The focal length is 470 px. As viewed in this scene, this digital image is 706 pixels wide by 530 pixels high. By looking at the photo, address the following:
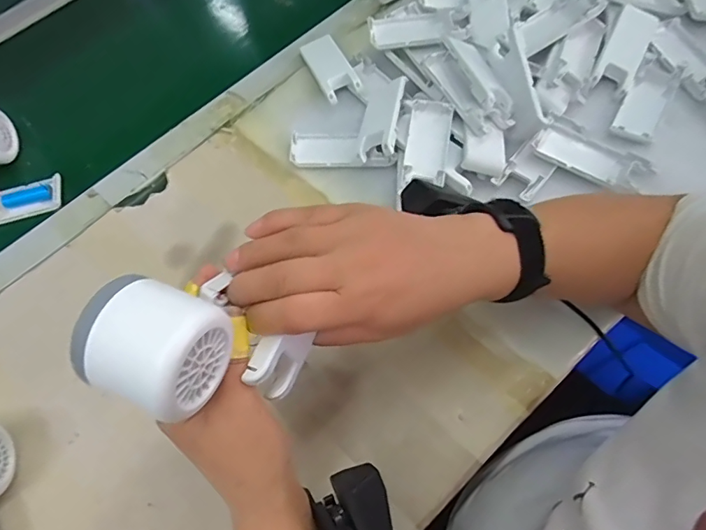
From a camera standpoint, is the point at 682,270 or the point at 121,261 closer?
the point at 682,270

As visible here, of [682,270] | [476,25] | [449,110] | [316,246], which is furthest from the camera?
[476,25]

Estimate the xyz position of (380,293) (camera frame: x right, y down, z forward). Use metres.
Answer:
(0.014, 0.015, 0.255)

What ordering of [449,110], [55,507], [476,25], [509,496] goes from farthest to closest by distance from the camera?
[476,25]
[449,110]
[509,496]
[55,507]

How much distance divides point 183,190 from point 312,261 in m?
0.281

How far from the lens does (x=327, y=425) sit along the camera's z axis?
0.371 metres

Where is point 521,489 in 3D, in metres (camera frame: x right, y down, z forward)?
(0.141, 0.190, 0.403)

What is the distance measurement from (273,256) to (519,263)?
14.5 cm

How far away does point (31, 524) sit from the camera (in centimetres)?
33.6

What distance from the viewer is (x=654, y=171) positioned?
45.5cm

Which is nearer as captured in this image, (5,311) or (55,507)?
(55,507)

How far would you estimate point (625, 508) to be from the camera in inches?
10.49

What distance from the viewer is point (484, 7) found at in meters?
0.523

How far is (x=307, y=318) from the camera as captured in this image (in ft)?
0.801

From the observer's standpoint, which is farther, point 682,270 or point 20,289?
point 20,289

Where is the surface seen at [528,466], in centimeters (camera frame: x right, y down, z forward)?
(15.4, 17.9, 42.4)

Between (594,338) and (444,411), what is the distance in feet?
0.450

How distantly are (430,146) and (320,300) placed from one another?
0.849ft

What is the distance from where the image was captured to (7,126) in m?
0.488

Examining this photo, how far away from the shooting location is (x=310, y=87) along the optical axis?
51.1 cm

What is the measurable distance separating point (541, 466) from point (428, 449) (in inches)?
4.72

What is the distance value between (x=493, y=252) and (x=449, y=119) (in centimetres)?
22.4

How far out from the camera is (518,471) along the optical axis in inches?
16.69
